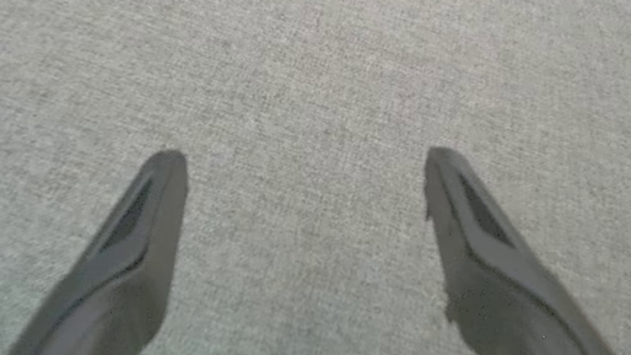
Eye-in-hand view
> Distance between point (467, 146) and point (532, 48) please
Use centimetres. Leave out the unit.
5.6
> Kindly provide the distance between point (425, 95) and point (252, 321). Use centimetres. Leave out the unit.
8.5
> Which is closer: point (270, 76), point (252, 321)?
point (252, 321)
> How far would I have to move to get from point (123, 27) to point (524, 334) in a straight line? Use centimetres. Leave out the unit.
13.7
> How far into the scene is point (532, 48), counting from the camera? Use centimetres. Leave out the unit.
20.2
